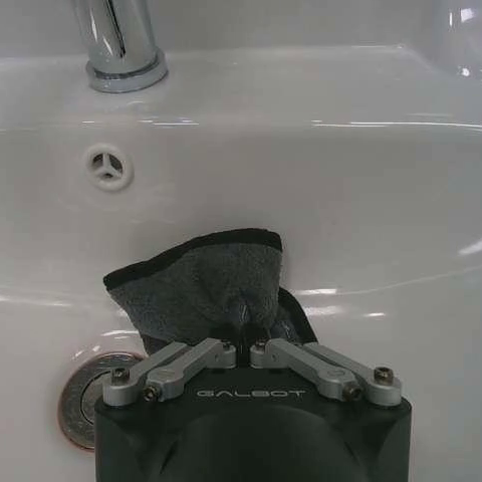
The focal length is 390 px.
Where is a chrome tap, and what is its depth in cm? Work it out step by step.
Position in the image: (117, 41)
Endpoints: (86, 49), (153, 34)
Span in the image = √((153 − 86)² + (49 − 34)²) = 69 px
Physical span ≈ 4.2 cm
Depth = focal length × physical span ÷ span in the image = 390 × 4.2 ÷ 69 = 23.7 cm
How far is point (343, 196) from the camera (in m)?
0.222
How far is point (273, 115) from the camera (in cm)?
21.5
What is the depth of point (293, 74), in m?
0.241
